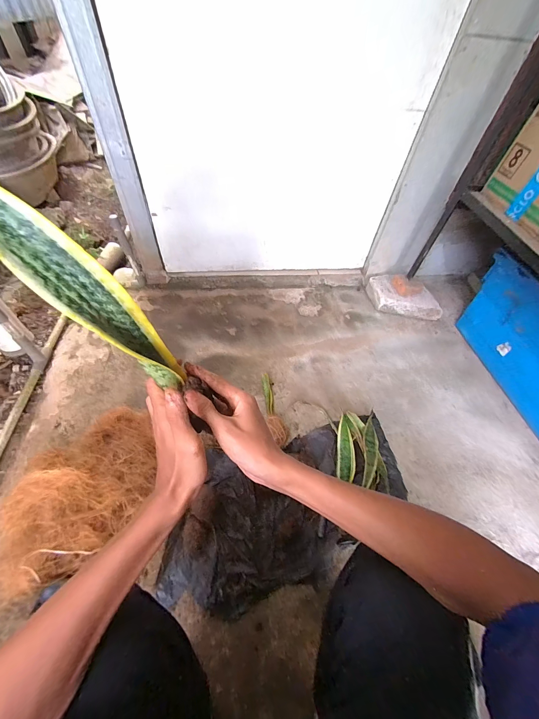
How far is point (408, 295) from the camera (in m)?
1.067
